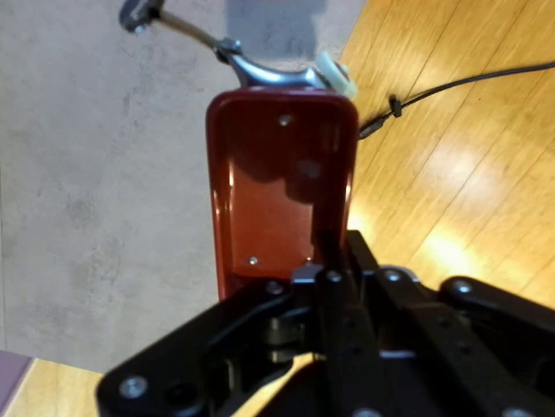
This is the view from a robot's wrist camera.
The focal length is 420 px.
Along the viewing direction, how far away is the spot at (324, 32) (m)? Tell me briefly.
From the lens, the spot at (324, 32) is about 0.281 m away.
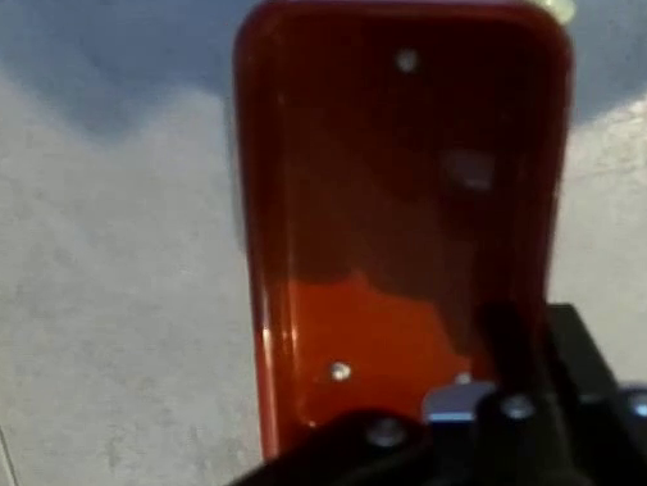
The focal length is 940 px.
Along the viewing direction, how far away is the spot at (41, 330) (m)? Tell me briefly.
From the lens, the spot at (41, 330) is about 0.261 m away.
